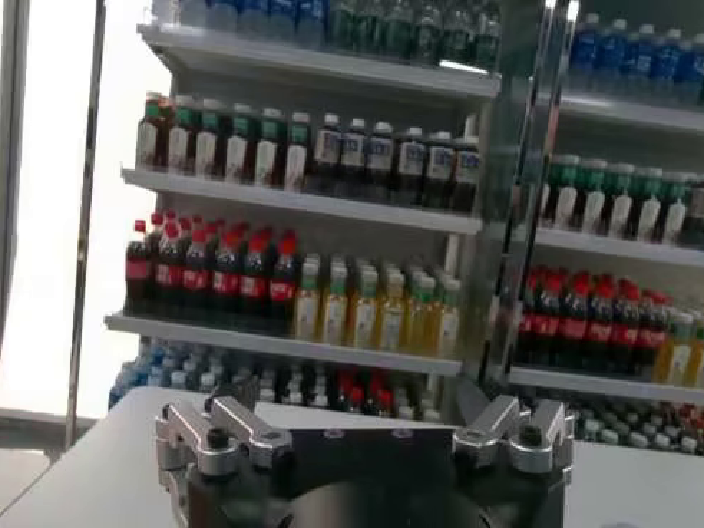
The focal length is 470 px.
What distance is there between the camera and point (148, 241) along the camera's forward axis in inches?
46.72

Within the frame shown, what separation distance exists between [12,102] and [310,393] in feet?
4.948

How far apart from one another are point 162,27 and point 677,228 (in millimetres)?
1400

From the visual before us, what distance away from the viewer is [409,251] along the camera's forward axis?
4.902 ft

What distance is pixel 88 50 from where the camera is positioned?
165.8cm

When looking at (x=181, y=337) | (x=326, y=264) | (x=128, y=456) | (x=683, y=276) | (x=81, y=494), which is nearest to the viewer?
(x=81, y=494)

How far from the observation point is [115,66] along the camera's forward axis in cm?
157.7

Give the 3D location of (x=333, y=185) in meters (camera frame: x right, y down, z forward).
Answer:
(-0.048, -0.197, 1.200)

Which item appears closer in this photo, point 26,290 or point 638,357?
point 638,357

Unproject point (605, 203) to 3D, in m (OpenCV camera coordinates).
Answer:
(0.660, -0.158, 1.261)

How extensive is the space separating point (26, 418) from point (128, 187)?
3.343 ft

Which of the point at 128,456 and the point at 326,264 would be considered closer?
the point at 128,456

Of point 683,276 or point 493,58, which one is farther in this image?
point 683,276

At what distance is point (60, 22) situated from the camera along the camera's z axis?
1.644 meters

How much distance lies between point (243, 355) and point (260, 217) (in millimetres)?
416

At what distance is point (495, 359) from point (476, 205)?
387 mm

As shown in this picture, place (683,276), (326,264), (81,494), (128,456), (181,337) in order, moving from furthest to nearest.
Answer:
(683,276)
(326,264)
(181,337)
(128,456)
(81,494)

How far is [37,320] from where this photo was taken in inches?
69.09

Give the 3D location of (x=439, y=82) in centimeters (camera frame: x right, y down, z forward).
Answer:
(21.2, -44.1, 116.9)

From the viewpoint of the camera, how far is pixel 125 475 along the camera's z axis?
43.7 cm

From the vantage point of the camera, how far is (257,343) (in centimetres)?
115.4

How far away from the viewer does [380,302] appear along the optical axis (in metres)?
1.200

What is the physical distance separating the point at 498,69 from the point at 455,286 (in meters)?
0.555
